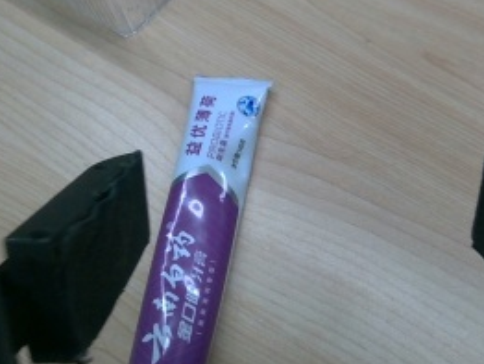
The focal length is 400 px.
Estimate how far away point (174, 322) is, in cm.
16.6
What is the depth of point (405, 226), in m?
0.206
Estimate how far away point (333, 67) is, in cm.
24.6
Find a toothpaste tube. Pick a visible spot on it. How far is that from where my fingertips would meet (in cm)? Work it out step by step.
Where the fingertips would meet: at (308, 169), depth ≈ 11.2 cm
Toothpaste tube: at (183, 296), depth ≈ 17.0 cm
Forward = object depth - fingertip depth = 17.0 - 11.2 = 5.8 cm
Right of the fingertips ≈ -4.8 cm
Down from the fingertips ≈ 5.8 cm
Total distance = sqrt(forward^2 + right^2 + down^2) = sqrt(5.8^2 + (-4.8)^2 + 5.8^2) = 9.5 cm
